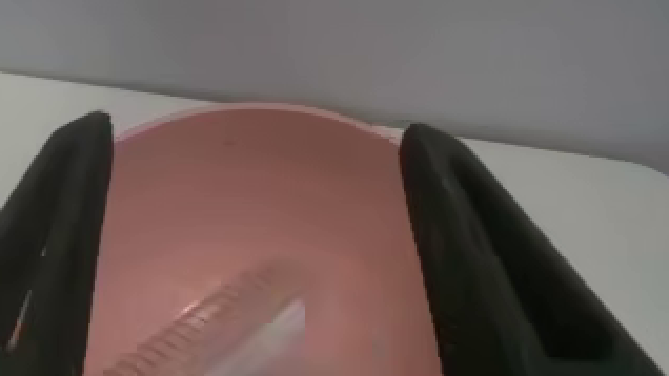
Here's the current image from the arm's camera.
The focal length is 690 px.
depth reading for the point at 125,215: 0.224 m.
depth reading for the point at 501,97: 0.312 m.
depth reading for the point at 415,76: 0.306 m.
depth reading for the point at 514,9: 0.276 m.
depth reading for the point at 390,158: 0.224 m.
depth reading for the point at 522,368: 0.080 m.
